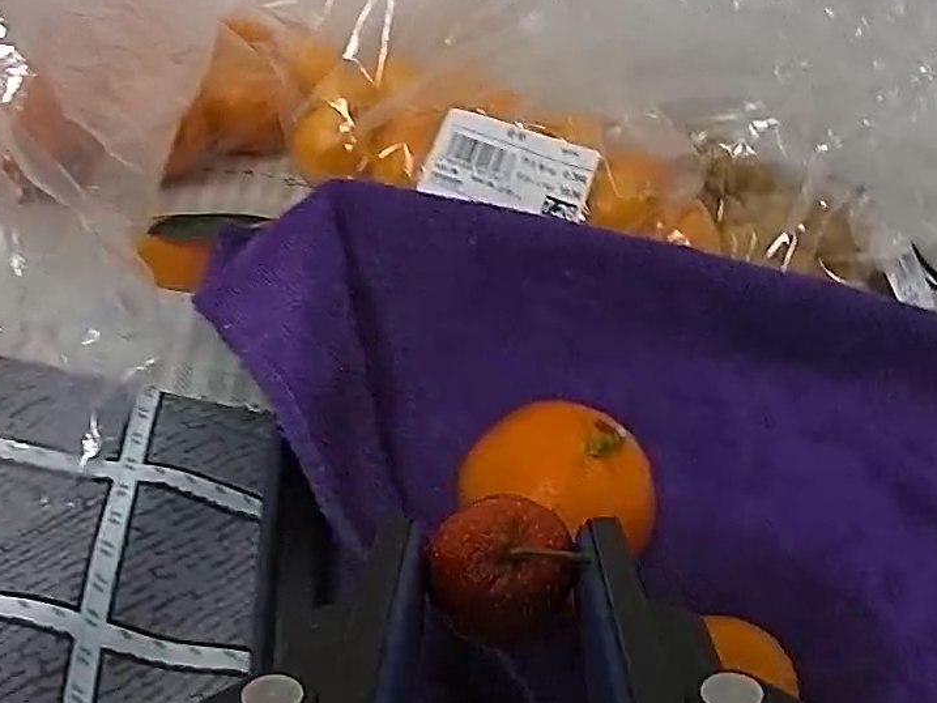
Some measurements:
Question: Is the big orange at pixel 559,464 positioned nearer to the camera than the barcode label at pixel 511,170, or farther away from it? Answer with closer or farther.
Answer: Closer

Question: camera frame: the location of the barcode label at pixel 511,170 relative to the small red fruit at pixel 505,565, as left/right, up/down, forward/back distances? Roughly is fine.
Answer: Right 0 cm, up 9 cm, forward 17 cm

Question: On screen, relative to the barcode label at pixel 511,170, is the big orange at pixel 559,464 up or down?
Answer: Down

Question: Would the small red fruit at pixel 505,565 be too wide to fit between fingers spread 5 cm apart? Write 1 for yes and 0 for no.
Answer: 0

